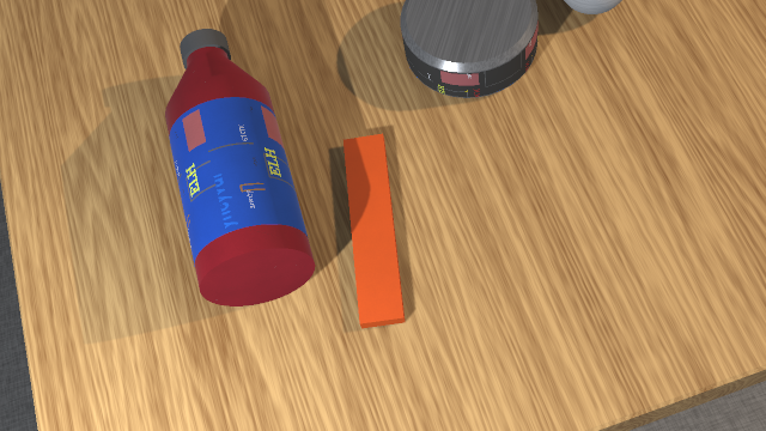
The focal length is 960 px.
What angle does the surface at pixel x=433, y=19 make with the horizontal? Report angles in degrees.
0
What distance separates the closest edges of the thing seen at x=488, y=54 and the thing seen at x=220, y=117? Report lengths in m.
0.09
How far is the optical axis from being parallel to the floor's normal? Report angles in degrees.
28
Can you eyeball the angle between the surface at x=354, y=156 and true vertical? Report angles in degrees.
90
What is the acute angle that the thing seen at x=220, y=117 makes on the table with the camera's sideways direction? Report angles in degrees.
75
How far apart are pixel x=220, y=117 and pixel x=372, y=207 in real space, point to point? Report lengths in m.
0.10
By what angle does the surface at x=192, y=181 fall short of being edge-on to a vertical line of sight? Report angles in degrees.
51
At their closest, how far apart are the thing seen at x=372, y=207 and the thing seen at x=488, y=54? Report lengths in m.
0.04
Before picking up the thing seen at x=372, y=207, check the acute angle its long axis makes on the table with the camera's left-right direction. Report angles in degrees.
85
